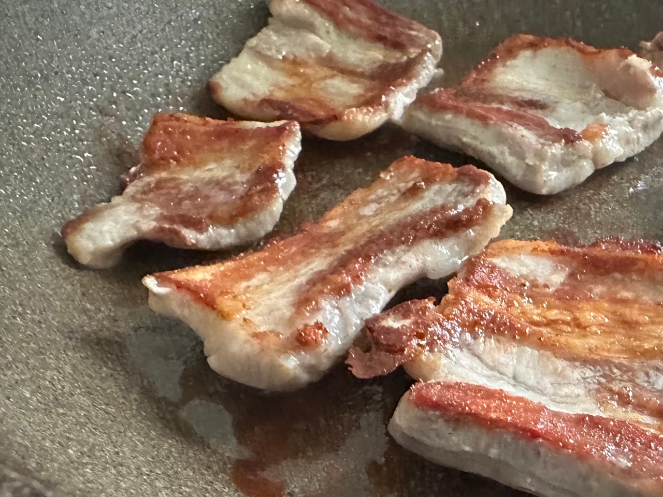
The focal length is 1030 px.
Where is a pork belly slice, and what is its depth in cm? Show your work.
Position in the image: (331, 274)
Opposite edges: (204, 340), (501, 186)
Span in pixels = √((501 − 204)² + (340 − 186)²) = 335 px
Real span ≈ 6.3 cm
Depth = focal length × real span / span in pixels = 1030 × 6.3 / 335 = 19.4 cm
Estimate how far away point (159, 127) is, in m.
0.224
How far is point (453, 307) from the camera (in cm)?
18.6
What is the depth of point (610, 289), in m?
0.192
